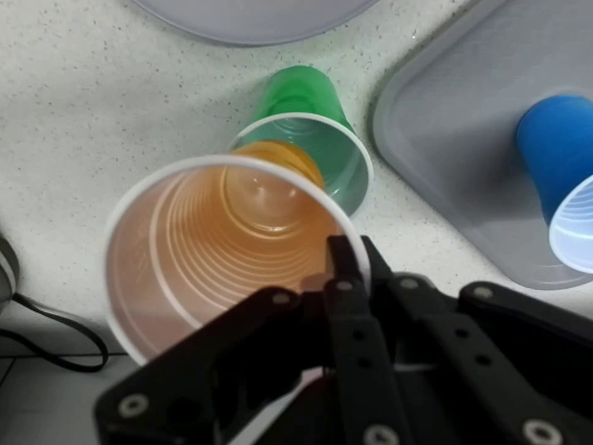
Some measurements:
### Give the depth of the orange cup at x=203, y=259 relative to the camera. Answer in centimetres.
20.4 cm

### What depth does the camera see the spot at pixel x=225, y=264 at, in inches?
8.4 in

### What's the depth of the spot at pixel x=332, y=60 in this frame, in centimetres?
34.9 cm

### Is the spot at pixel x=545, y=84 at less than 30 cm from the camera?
no

